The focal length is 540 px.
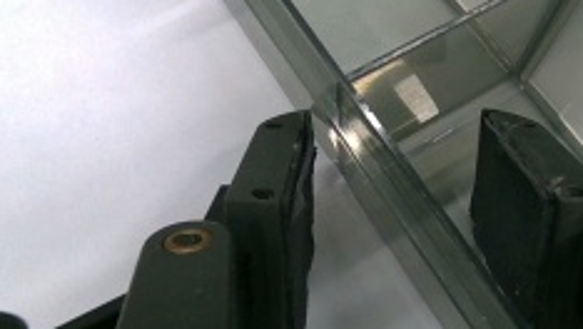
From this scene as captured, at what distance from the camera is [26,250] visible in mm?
113

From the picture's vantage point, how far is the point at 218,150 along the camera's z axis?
118mm

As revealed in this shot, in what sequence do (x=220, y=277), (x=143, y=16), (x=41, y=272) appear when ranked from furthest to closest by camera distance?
(x=143, y=16) > (x=41, y=272) > (x=220, y=277)

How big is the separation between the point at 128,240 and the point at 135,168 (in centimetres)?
1.5

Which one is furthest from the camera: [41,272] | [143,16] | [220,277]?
[143,16]

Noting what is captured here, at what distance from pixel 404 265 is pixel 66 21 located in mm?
96

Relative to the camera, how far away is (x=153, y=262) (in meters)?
0.07

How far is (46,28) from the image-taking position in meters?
0.13

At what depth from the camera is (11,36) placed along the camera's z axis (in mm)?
133

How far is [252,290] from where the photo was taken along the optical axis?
0.07 m

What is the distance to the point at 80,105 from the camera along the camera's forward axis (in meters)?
0.12

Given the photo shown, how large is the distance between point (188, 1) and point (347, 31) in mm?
39

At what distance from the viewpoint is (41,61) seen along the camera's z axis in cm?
13.0

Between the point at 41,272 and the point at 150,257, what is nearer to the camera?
the point at 150,257

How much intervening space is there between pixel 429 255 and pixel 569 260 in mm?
18

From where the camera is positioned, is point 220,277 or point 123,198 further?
point 123,198

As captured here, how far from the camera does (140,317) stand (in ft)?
0.19

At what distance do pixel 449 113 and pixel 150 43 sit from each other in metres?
0.07

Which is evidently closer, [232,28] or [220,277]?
[220,277]

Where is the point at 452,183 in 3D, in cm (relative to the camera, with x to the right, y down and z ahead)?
(3.4, 0.4, 11.0)

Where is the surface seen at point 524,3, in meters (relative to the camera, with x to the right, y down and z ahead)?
(0.038, -0.026, 0.083)

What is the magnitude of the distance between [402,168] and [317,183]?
4.6 cm

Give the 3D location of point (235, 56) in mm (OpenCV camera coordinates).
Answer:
(-12, -25, 127)
